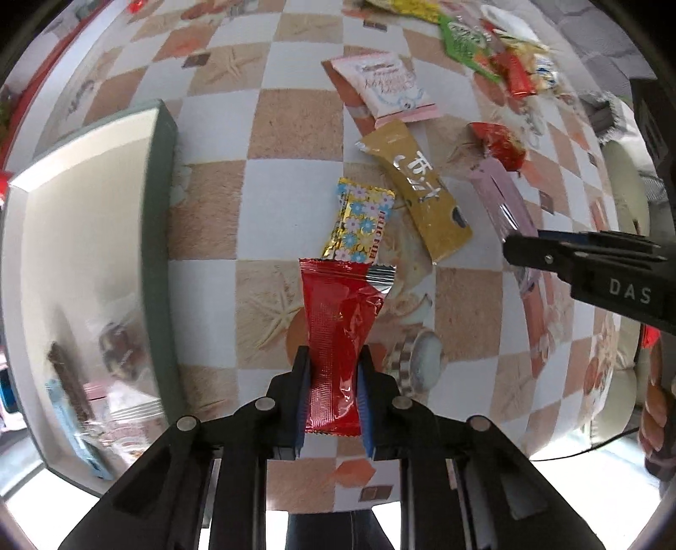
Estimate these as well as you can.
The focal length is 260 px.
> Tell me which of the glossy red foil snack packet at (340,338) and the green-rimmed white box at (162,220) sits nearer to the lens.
glossy red foil snack packet
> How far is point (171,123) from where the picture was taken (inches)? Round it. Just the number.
5
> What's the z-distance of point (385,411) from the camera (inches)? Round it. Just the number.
3
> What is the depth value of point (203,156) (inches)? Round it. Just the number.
5
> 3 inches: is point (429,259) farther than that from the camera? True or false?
true
